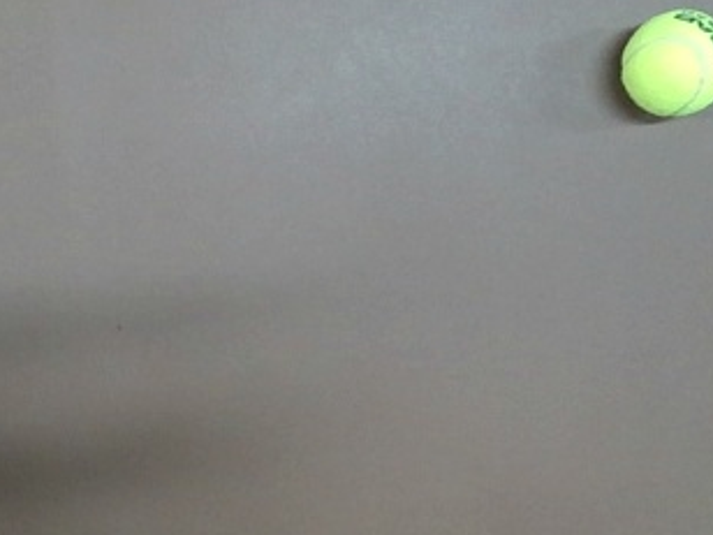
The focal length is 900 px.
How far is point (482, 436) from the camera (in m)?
0.66
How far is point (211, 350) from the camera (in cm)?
64.9
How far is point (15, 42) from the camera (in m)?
0.61
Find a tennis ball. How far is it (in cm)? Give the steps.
Position in the image: (679, 52)
Opposite edges: (678, 10), (678, 114)
Span in pixels = 114 - 10 = 104 px
Real span: about 6.4 cm
Depth = focal length * real span / span in pixels = 900 * 6.4 / 104 = 55.4 cm
